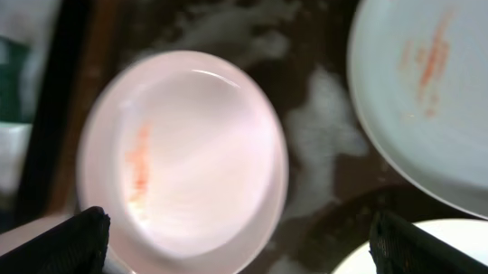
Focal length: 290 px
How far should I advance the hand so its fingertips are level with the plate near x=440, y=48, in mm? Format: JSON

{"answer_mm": 114}

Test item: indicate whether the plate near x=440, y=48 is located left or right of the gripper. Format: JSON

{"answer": "right"}

